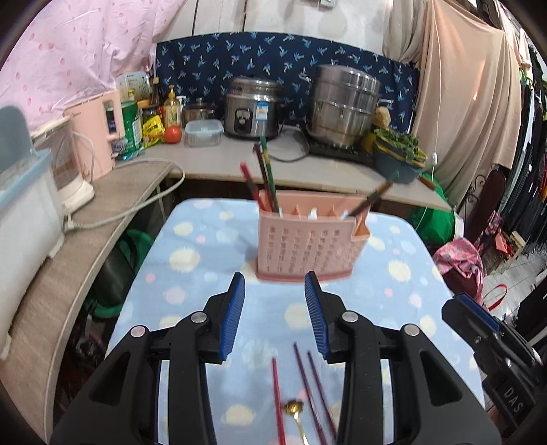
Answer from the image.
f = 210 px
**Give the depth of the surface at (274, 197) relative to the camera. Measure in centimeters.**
32.1 cm.

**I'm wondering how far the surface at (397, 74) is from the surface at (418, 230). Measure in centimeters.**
84.0 cm.

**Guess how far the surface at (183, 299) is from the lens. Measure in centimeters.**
31.3 cm.

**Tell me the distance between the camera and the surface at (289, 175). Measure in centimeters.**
62.2 cm.

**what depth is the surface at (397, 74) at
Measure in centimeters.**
77.2 cm.

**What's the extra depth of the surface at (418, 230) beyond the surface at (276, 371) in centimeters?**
63.0 cm.

